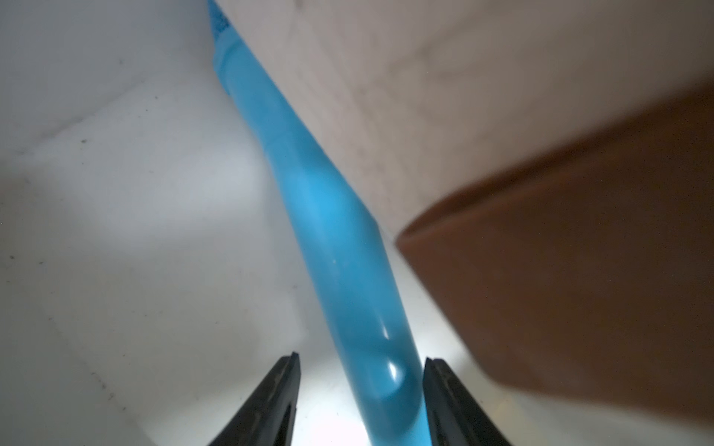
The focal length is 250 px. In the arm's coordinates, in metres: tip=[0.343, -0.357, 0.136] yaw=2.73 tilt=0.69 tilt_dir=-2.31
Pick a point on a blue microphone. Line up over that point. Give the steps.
Blue microphone: at (340, 250)
Going straight down, the gripper lands at: (360, 369)
Gap right in the picture ≈ -0.010 m
Gap up in the picture ≈ 0.041 m
Picture right, in the arm's axes = (cos(yaw), sin(yaw)) = (cos(2.73), sin(2.73)) = (-0.916, 0.400)
Picture up, in the arm's axes = (-sin(yaw), cos(yaw)) = (-0.400, -0.916)
Move = gap right × picture right + gap up × picture up = -0.010 × (-0.916, 0.400) + 0.041 × (-0.400, -0.916) = (-0.007, -0.042) m
Target = tip + move = (0.343, -0.357) + (-0.007, -0.042) = (0.336, -0.399) m
Distance to move = √((-0.007)² + (-0.042)²) = 0.043 m
Lined up before the move (within 0.02 m)? 0.043 ≥ 0.02, so no
